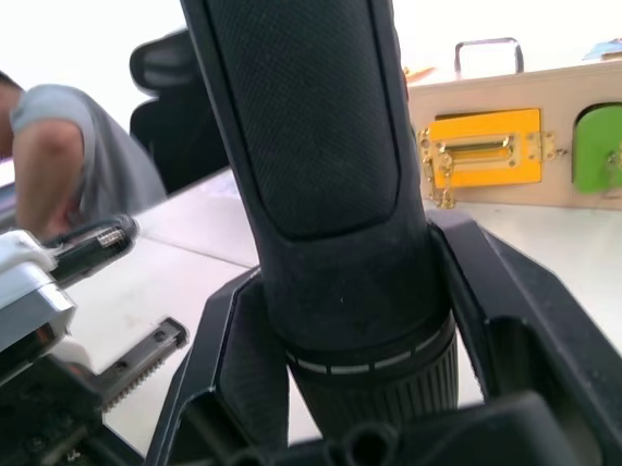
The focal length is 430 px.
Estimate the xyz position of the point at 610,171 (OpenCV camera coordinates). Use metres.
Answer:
(0.242, -0.050, 0.345)

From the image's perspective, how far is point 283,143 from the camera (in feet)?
0.213

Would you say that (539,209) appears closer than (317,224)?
No

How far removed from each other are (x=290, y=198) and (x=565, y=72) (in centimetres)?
35.6

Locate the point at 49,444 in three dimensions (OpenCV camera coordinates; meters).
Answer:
(-0.073, 0.059, 0.119)

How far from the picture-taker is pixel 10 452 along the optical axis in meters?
0.114

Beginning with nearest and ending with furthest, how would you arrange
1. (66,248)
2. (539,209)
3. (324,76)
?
1. (324,76)
2. (66,248)
3. (539,209)

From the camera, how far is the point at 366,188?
0.220 feet

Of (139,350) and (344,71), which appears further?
(139,350)

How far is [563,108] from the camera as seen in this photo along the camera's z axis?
13.79 inches

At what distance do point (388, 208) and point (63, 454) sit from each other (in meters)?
0.120

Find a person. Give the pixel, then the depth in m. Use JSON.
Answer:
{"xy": [61, 156], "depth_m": 0.835}

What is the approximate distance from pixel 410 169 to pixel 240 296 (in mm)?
38

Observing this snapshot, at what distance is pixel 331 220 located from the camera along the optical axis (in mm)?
69

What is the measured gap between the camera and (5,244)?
9.9 centimetres

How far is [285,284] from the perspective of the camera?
0.075 metres

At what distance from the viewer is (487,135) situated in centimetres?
38.8
